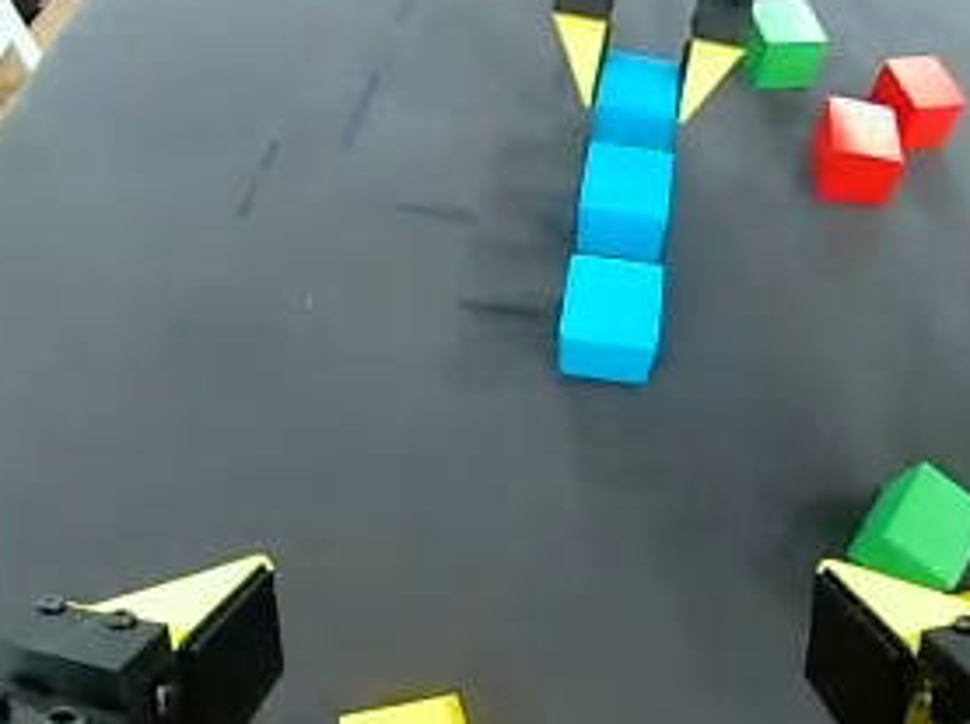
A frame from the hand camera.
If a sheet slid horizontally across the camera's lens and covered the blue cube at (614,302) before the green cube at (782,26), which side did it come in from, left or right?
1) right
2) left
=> 2) left
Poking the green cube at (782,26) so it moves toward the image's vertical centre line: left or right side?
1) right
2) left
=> 1) right
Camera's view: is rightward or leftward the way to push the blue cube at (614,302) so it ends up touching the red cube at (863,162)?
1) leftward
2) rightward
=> 2) rightward
